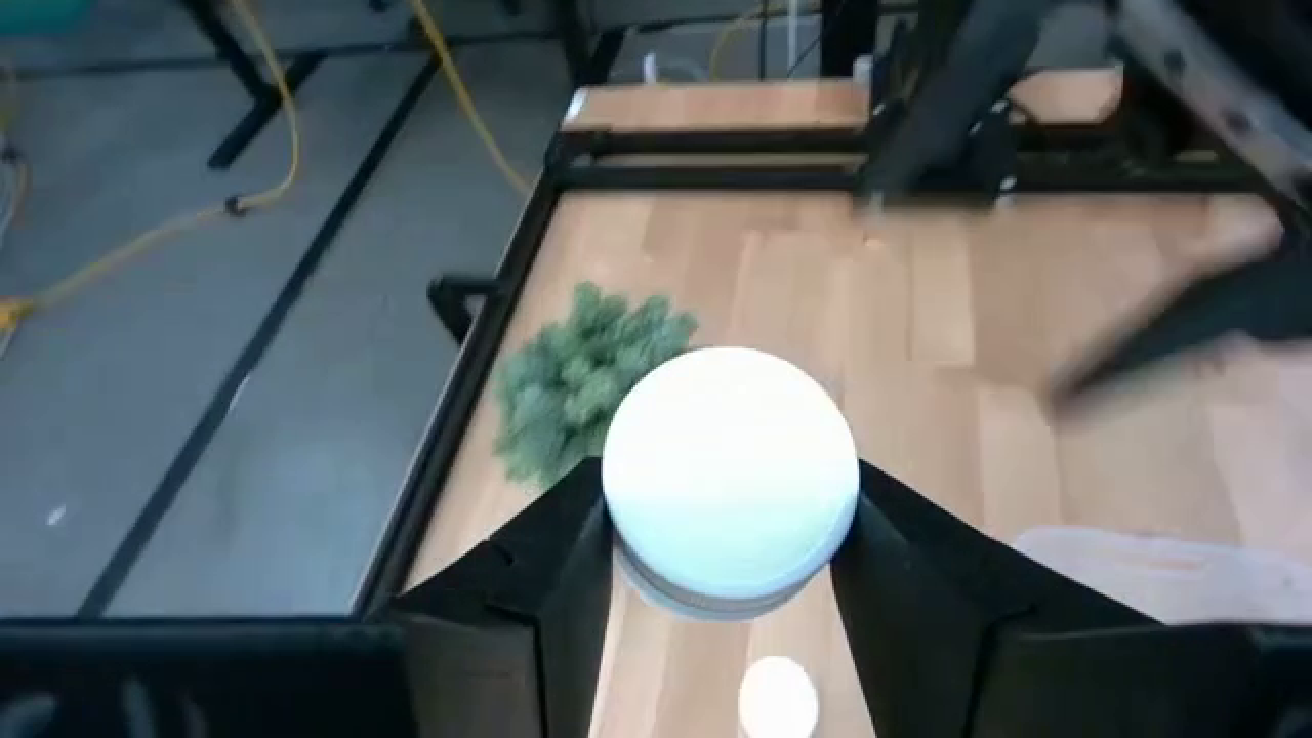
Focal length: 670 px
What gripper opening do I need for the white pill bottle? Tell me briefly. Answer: It's about 0.035 m across.
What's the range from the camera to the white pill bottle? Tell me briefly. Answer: That's 0.090 m.
